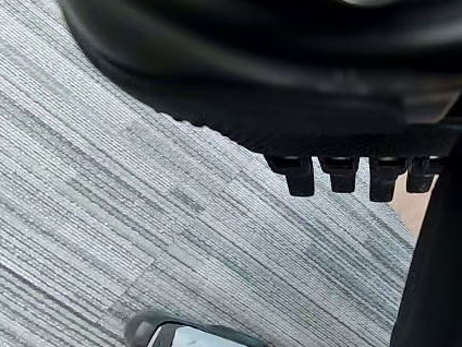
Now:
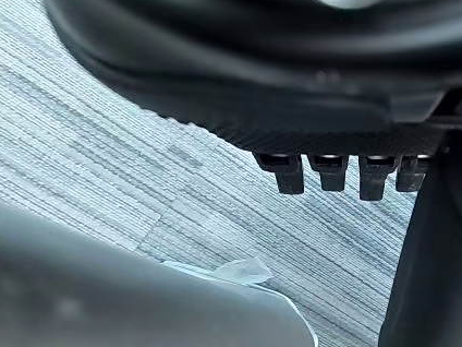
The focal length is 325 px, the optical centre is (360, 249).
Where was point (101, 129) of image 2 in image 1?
[103, 168]
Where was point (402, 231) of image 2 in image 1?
[402, 281]
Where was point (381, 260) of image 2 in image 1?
[380, 313]
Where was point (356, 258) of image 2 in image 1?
[355, 310]
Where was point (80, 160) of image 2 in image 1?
[75, 199]
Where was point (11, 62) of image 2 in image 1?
[17, 96]
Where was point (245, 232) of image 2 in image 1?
[241, 280]
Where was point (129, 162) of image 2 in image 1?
[127, 203]
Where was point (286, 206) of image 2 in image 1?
[286, 254]
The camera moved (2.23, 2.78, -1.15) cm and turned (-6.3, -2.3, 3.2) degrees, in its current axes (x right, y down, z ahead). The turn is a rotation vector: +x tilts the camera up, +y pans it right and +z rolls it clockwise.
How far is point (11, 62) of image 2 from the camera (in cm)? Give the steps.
Match in image 1: (17, 96)
Lens distortion: too large to triangulate
Depth ≈ 41.6 cm
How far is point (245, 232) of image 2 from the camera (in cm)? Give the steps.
Match in image 1: (241, 280)
Lens distortion: small
With the camera's turn undone = (241, 280) rotated by (6.3, 2.3, -3.2) degrees = (257, 250)
Disparity in y = 250 - 232 = 18 px
Pixels from centre = 250 - 249 = 1 px
Depth = (focal length * move down - pixels from centre * move ahead) / disparity = (325 * 2.78 - 1 * (-1.15)) / 18 = (903.5 - (-1.15)) / 18 = 904.65 / 18 = 50.3 cm
